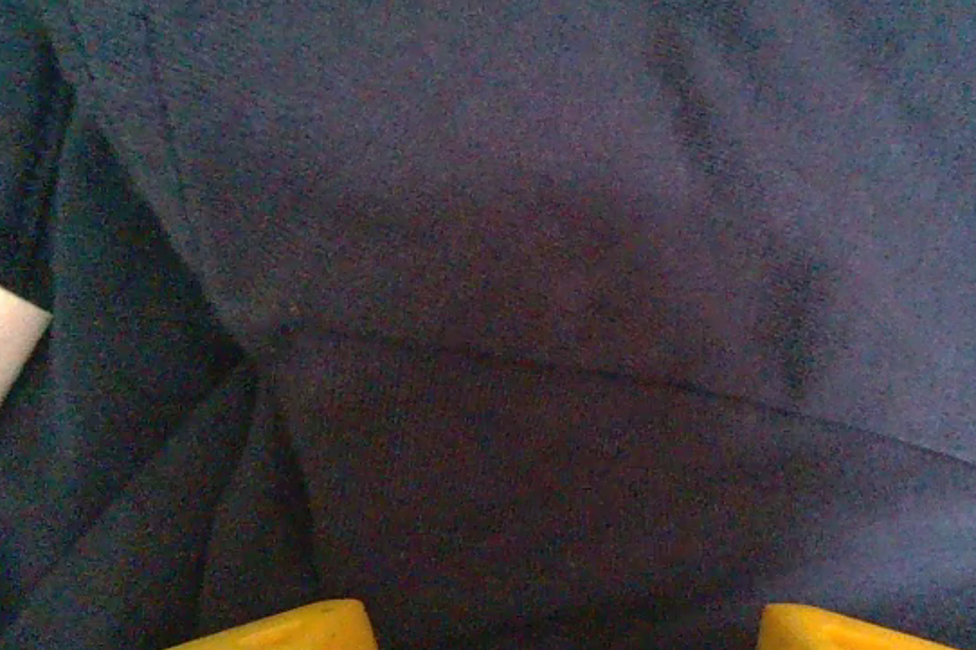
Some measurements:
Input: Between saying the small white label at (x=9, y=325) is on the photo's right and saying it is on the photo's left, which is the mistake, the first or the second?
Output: the first
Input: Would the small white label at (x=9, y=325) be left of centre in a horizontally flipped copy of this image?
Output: no
